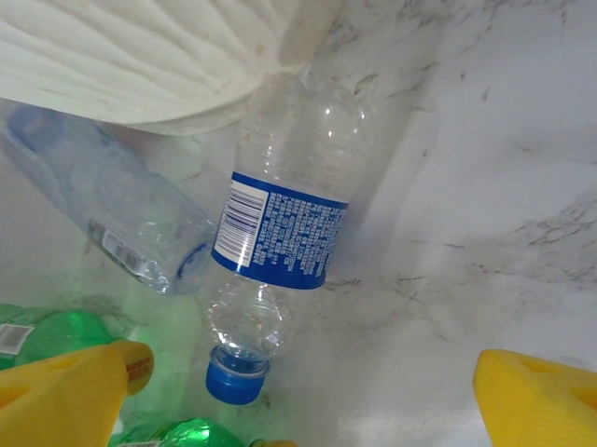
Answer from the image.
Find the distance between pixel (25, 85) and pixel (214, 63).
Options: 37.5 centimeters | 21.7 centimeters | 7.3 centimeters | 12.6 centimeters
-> 7.3 centimeters
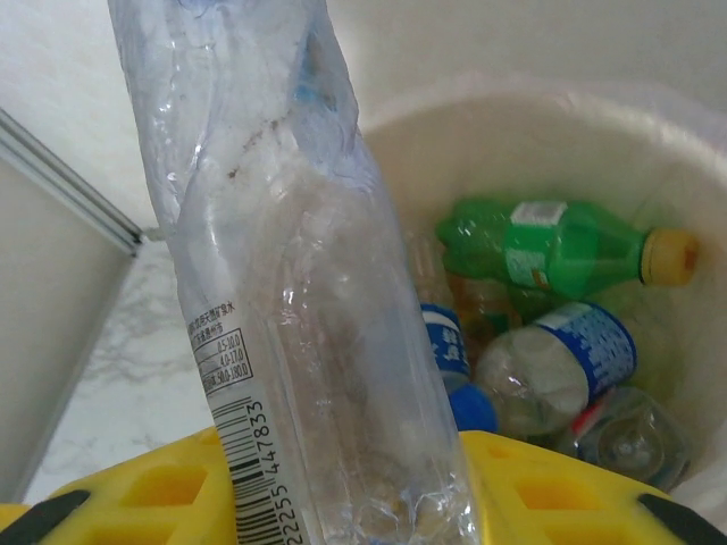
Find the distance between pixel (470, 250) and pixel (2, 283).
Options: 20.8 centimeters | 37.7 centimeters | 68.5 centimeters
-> 68.5 centimeters
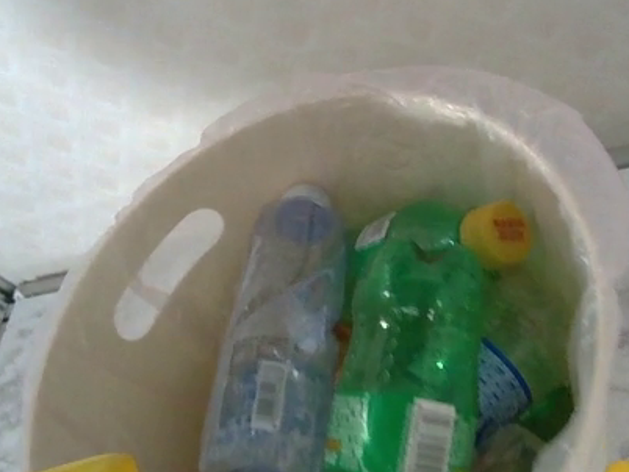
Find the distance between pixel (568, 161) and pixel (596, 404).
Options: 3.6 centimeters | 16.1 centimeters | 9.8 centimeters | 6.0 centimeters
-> 9.8 centimeters
